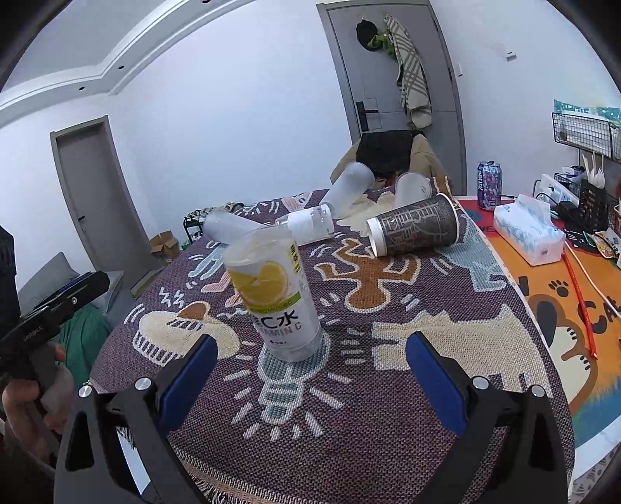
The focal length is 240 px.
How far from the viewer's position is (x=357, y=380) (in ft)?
0.675

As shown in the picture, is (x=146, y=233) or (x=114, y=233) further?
(x=146, y=233)

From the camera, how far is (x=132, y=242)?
89.10 inches

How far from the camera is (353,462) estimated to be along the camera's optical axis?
13.7 centimetres

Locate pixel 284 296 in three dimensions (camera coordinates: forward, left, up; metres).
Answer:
(0.189, 0.020, -0.024)

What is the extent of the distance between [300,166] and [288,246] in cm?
182.1

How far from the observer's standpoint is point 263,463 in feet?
0.481

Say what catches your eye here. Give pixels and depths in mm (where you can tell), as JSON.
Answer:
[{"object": "purple can", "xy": [489, 184], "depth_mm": 408}, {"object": "tissue box", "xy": [528, 229]}, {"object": "orange mat", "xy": [563, 302]}, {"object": "dark paper cup", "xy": [415, 229], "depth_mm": 323}]

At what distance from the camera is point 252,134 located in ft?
5.655

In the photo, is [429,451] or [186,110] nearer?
[429,451]

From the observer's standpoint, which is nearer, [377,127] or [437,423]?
[437,423]

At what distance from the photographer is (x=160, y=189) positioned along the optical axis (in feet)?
7.147

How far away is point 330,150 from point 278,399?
1.821 metres

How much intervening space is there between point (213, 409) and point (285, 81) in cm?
199.6

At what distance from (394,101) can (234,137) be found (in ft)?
4.374

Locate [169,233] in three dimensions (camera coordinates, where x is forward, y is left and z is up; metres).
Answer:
(2.515, 1.709, 0.384)

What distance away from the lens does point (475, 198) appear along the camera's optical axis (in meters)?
0.525

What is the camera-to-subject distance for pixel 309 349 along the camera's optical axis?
0.230 meters
